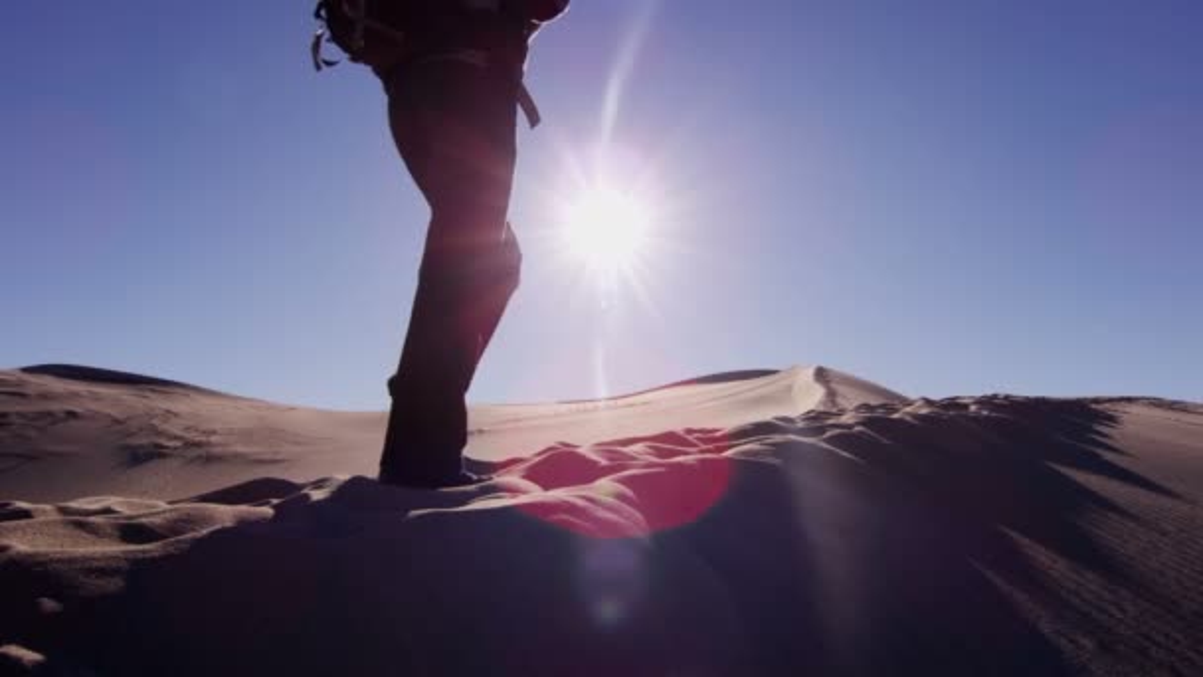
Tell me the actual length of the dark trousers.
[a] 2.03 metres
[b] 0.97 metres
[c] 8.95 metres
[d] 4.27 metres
[b]
